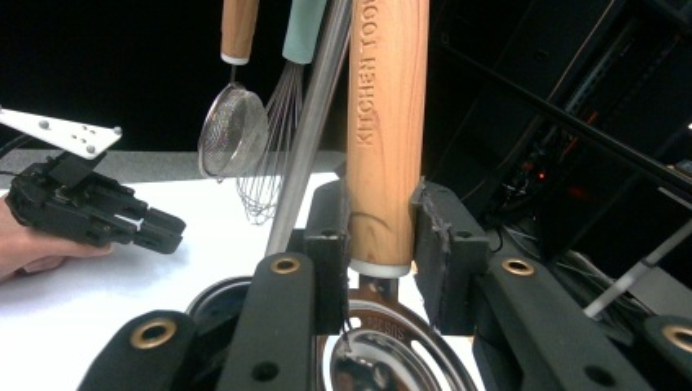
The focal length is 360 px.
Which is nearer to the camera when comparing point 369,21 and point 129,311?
point 369,21

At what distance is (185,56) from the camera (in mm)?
1145

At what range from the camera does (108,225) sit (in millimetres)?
322

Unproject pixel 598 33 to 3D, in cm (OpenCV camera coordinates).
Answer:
(82.7, -53.1, 114.6)

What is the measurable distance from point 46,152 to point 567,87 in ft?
5.978

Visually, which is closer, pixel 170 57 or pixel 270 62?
pixel 170 57

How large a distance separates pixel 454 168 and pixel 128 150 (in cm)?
131.8

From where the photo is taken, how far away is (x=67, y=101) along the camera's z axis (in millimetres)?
1081

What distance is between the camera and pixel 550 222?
1693 millimetres

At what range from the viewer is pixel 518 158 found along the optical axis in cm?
137.4

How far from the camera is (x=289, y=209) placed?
267mm

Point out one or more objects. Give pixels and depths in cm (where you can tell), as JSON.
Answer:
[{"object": "whisk", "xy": [273, 153]}, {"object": "small strainer", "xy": [232, 131], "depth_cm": 23.0}]

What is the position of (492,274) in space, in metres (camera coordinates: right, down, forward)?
(0.030, 0.016, 0.071)

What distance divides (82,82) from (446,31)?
3.997 feet

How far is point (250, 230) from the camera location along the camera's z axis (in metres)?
0.486

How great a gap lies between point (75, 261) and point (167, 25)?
36.87 inches

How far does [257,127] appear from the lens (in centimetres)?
25.5

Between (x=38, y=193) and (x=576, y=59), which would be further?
(x=576, y=59)
